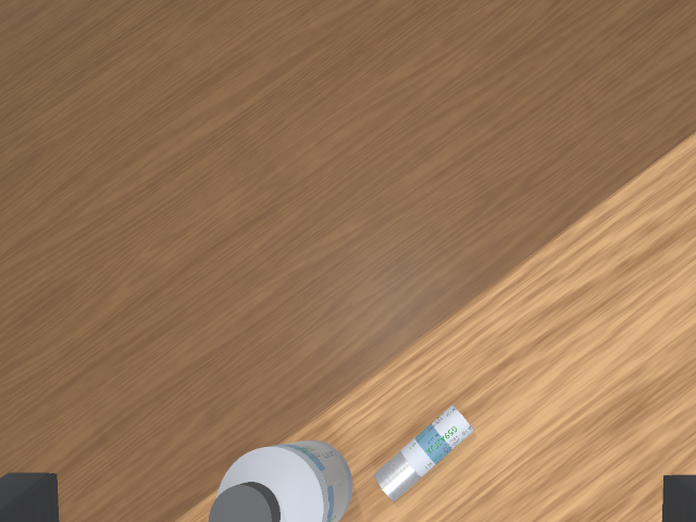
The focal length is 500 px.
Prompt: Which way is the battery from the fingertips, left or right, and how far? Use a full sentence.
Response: To line the gripper up with the battery, it needs to move 43 millimetres to the right.

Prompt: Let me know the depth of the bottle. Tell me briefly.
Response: The bottle sits 247 millimetres from the camera.

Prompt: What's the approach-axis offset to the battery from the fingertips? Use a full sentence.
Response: Along the tool axis, the battery sits beyond the tool tip by 229 millimetres.

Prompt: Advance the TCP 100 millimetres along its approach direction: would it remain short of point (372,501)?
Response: yes

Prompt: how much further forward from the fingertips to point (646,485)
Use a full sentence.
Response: Looking down the gripper's axis, the fingertips are behind point (646,485) by 221 millimetres.

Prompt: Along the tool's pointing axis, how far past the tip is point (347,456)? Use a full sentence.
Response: Only counting the approach direction, point (347,456) is forward of the fingertip plane by 254 millimetres.

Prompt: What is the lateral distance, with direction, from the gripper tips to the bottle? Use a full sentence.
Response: Laterally, the bottle lies away from the gripper tips by 35 millimetres to the left.

